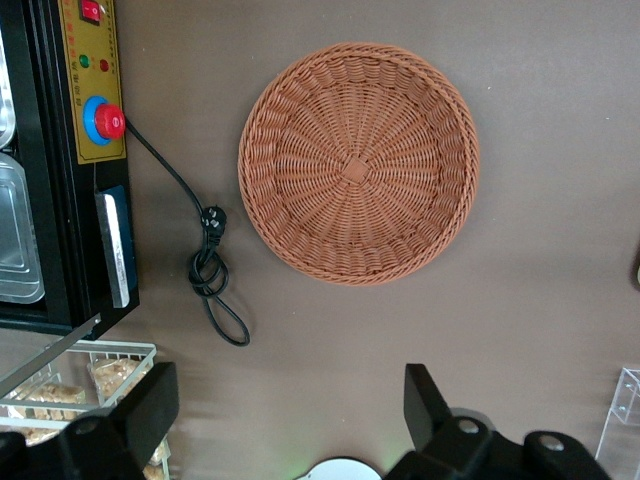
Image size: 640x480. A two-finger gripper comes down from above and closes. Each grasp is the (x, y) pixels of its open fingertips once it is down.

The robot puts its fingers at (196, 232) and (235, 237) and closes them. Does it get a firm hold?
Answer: Yes

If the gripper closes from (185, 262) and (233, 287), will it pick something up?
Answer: Yes

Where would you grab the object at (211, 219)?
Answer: [[184, 252], [229, 250]]

